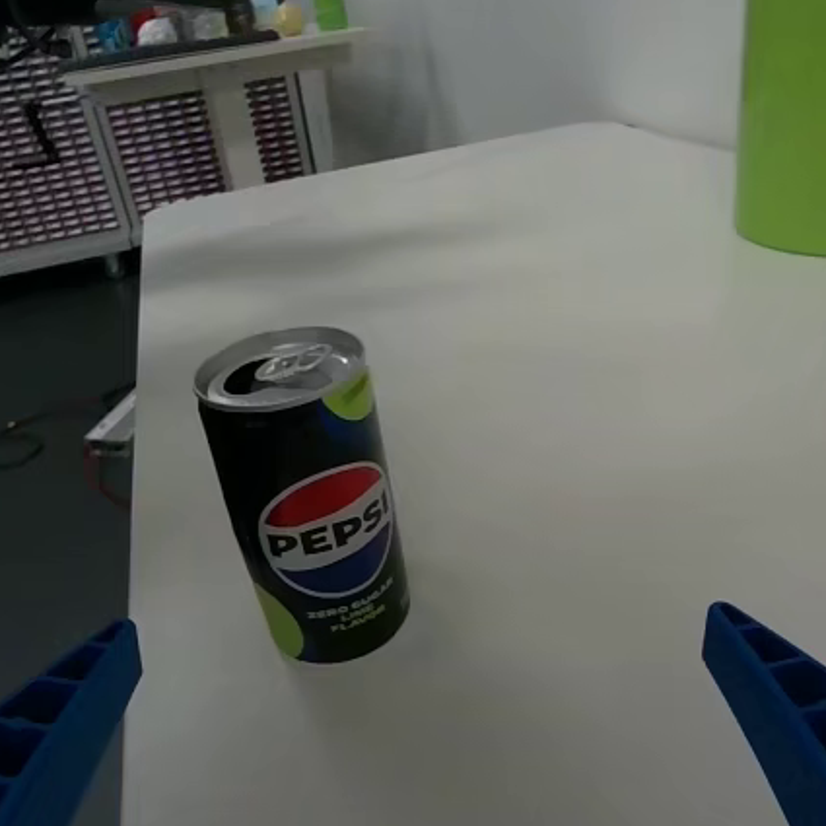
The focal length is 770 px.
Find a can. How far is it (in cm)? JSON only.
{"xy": [298, 453], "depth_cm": 21.4}
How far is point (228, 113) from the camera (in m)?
1.615
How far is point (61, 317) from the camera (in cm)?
301.8
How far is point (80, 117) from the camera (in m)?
3.161
